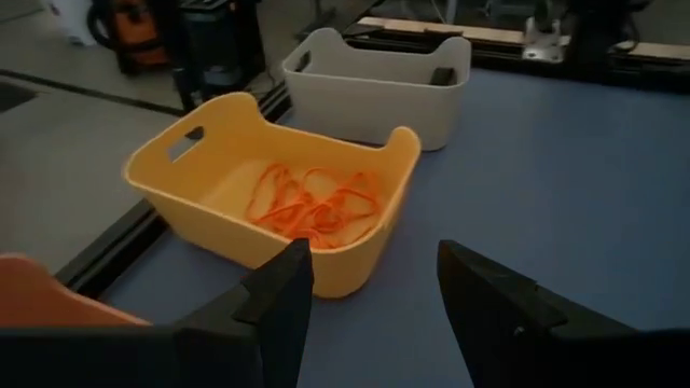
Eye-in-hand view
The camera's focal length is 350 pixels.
Input: teleop check: sideways distance from claw to the yellow basket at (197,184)?
Output: 15.3 cm left.
Input: What's the forward offset of the yellow basket from the fingertips along the tool axis?
Output: About 21.7 cm.
